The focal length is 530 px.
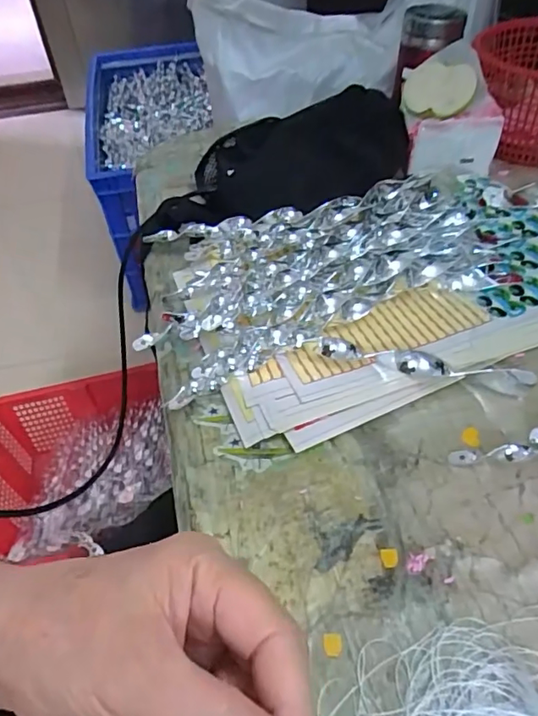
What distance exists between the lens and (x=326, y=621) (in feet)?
1.049

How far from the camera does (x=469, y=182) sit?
1.979 ft

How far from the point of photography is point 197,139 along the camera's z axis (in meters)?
0.721

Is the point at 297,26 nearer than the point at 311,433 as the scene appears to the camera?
No

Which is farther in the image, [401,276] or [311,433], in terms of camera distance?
[401,276]

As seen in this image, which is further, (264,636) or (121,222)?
(121,222)

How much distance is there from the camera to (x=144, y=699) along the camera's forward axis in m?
0.161

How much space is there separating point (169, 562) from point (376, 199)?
0.447 meters

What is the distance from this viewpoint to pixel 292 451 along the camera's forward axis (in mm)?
394

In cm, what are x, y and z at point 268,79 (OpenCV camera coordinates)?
(-0.1, -40.4, 74.4)

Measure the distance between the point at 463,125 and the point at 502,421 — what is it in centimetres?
35.8

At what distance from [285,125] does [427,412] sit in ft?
1.256

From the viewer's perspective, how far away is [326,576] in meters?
0.337

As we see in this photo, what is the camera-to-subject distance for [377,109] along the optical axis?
2.033 feet

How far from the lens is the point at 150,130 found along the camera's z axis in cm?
133.0

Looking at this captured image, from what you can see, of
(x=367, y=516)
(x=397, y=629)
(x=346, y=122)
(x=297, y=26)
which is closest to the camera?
(x=397, y=629)

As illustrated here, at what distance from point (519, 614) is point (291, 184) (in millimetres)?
469

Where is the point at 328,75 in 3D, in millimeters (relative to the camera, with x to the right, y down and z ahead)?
(91, -434, 790)

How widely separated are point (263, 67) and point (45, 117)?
2.031 metres

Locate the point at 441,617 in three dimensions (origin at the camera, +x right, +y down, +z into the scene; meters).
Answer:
(0.100, 0.150, 0.319)

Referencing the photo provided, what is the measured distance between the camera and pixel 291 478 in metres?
0.380

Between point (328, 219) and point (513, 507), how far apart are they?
305mm

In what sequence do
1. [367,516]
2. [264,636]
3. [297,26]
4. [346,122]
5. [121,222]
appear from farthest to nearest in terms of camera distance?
[121,222] → [297,26] → [346,122] → [367,516] → [264,636]
